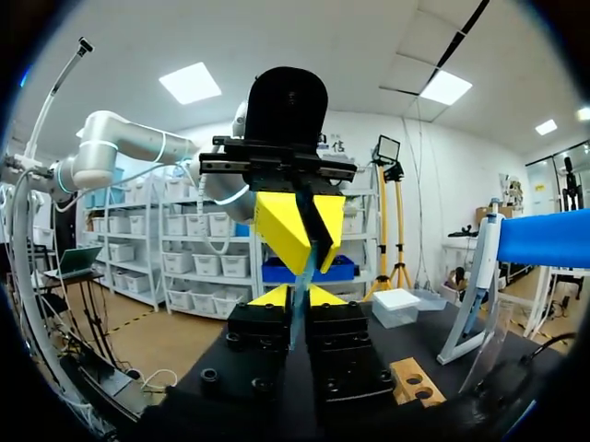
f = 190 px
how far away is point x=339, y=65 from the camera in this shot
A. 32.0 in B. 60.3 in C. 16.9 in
B
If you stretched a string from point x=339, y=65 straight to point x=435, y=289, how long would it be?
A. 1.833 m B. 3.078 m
B
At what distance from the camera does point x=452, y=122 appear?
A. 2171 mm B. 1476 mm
A
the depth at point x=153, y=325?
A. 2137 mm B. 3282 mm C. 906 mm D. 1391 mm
D
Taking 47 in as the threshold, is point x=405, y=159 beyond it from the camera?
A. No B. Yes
B
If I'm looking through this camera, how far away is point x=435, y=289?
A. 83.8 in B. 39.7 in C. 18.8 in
A
